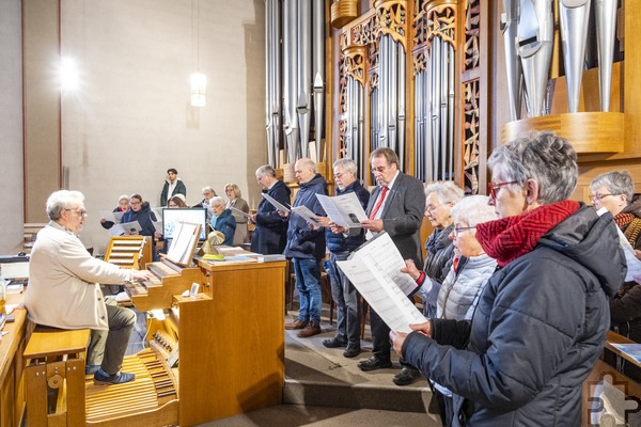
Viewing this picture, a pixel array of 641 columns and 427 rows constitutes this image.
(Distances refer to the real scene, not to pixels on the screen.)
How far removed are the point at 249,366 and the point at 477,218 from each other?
1.78 m

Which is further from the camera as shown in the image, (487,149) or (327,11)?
(327,11)

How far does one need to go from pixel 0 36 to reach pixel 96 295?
5.25 m

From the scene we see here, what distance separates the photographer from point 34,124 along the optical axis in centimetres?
647

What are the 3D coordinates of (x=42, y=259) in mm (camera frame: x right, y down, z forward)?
(-1608, 269, 2646)

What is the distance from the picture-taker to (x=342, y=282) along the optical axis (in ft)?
11.0

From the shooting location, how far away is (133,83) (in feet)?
23.6

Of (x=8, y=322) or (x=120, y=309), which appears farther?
(x=120, y=309)

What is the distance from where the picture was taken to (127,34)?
7156 mm

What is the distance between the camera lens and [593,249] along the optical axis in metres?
0.97

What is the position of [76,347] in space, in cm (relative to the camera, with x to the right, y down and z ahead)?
(-128, 71, 241)

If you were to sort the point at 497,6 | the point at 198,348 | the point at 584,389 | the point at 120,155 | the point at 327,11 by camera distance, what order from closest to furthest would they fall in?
the point at 584,389 → the point at 198,348 → the point at 497,6 → the point at 327,11 → the point at 120,155

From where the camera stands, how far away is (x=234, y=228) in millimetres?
5070

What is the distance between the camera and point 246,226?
5887 millimetres

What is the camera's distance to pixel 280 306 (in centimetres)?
292

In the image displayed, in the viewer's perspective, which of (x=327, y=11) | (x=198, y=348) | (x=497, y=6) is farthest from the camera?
(x=327, y=11)

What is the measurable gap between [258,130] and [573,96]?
6.17 m

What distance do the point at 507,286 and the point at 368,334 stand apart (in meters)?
2.99

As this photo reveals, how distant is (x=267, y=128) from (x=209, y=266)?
4733 mm

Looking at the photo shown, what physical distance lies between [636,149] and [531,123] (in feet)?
1.96

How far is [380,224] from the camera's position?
2822 millimetres

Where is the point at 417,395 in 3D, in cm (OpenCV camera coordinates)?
(59, 112, 280)

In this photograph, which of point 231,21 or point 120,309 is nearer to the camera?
point 120,309
